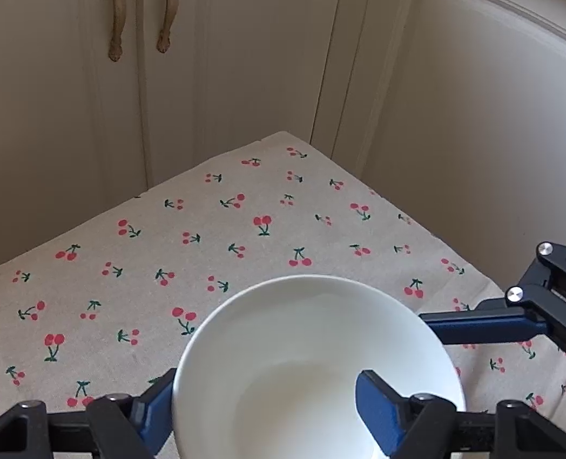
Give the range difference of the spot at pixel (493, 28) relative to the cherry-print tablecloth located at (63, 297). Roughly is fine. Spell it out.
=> twenty-seven centimetres
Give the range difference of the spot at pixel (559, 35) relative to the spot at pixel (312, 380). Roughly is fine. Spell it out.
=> twenty-four centimetres
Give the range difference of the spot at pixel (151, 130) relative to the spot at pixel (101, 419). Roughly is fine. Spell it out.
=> forty-six centimetres
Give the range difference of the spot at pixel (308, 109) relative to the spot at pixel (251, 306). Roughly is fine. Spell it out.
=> sixty-three centimetres
